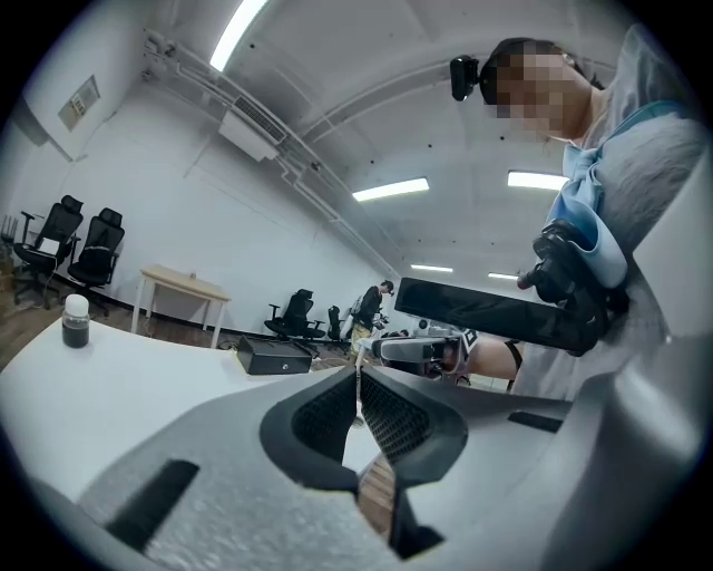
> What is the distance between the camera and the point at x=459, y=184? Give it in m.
2.408 m or so.
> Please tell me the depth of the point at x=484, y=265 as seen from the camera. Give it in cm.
Close to 451.8 cm.
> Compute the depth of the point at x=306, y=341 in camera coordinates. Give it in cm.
It's roughly 342.6 cm from the lens.
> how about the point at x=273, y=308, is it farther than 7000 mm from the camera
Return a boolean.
False
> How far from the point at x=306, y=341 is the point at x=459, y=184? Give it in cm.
It's about 424.5 cm.
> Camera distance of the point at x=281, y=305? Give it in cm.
It's roughly 304.7 cm from the lens.
